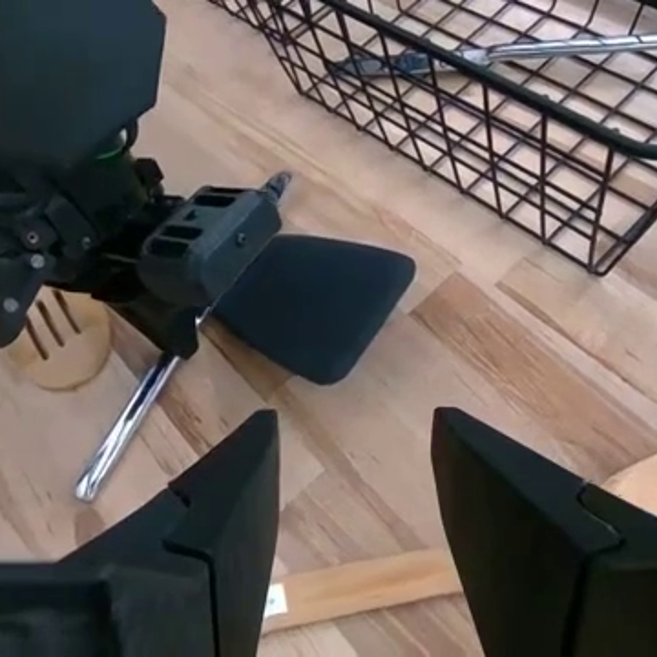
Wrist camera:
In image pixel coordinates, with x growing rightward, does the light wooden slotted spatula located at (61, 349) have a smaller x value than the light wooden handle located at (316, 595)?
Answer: yes
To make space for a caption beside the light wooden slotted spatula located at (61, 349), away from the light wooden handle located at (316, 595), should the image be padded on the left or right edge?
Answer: left
